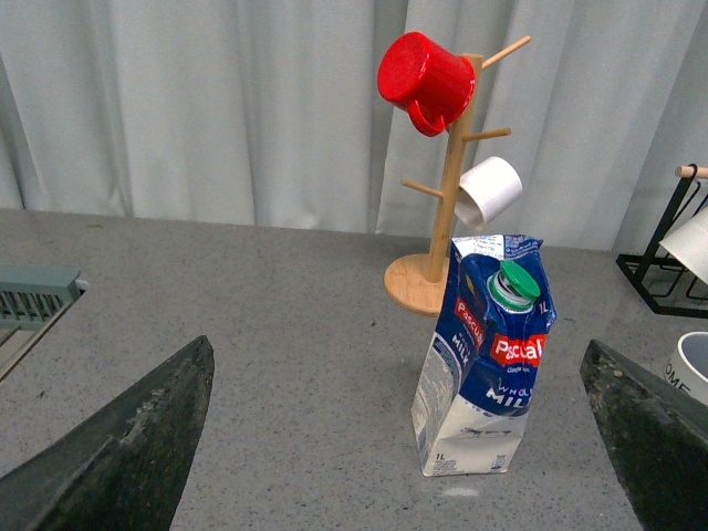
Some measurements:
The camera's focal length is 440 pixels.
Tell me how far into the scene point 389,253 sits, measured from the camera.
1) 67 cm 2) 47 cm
1) 67 cm

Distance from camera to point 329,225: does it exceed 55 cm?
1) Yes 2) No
1) Yes

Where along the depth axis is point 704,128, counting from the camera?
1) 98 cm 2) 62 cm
2) 62 cm

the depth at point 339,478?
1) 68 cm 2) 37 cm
2) 37 cm

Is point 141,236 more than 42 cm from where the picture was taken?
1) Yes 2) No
1) Yes

